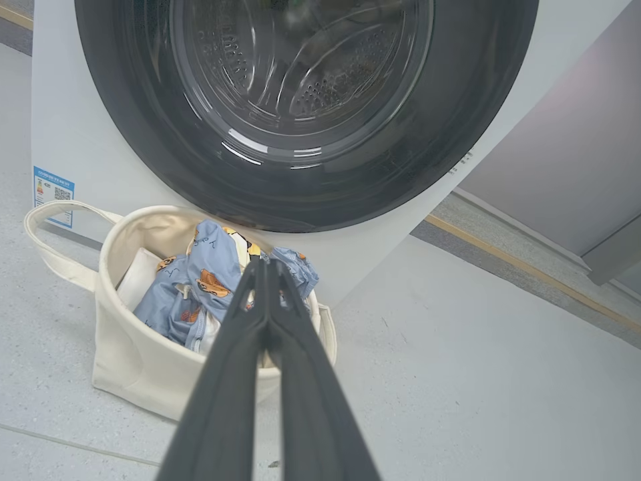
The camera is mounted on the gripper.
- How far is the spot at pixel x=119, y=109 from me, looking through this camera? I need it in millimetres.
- Maybe 382mm.
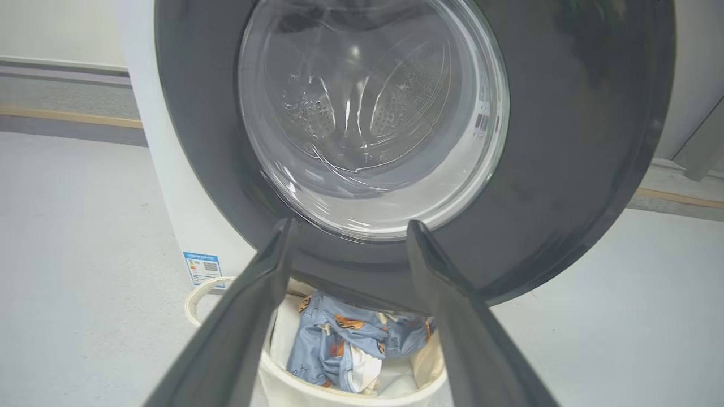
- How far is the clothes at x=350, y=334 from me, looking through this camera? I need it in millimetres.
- Maybe 430mm.
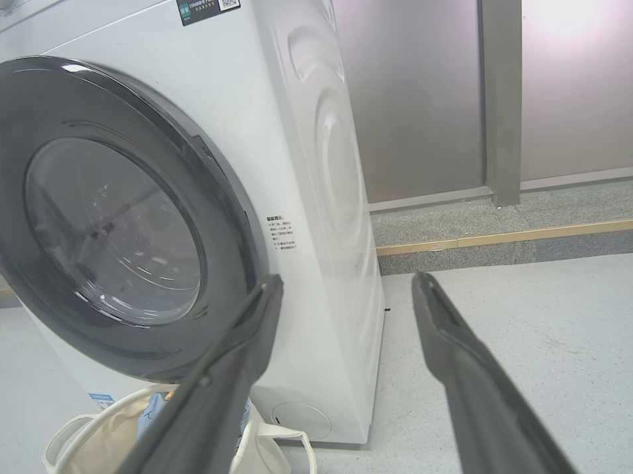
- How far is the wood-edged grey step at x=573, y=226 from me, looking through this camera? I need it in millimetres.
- Maybe 944mm.
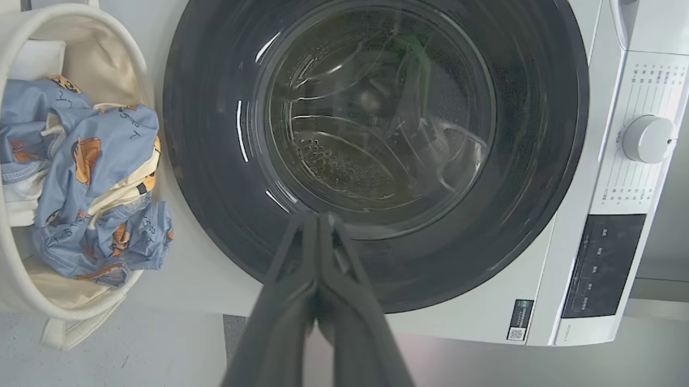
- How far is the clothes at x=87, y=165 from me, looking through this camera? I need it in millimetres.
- Maybe 371mm.
